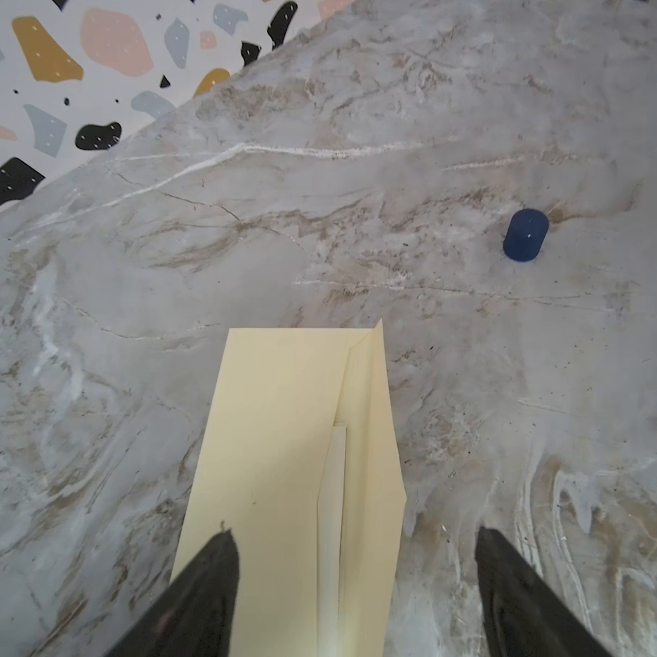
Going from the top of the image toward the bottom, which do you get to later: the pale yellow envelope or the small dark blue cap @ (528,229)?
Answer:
the pale yellow envelope
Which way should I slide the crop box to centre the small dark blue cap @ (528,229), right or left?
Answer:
right
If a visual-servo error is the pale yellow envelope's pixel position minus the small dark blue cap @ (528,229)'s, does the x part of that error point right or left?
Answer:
left
